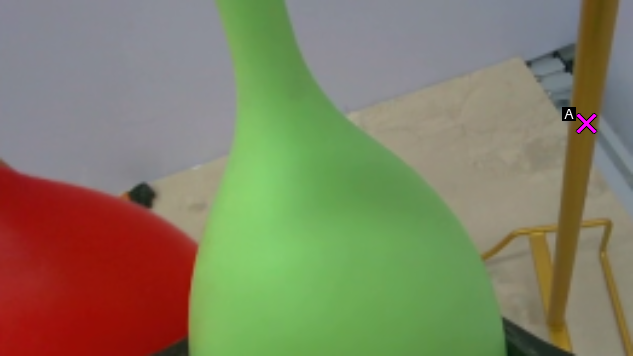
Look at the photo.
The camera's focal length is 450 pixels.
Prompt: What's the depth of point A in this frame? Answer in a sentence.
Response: Along the camera's viewing axis, point A is 16.3 cm out.

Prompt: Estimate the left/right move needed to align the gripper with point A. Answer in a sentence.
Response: The side-to-side move that centers the gripper on point A is 8.1 cm to the right.

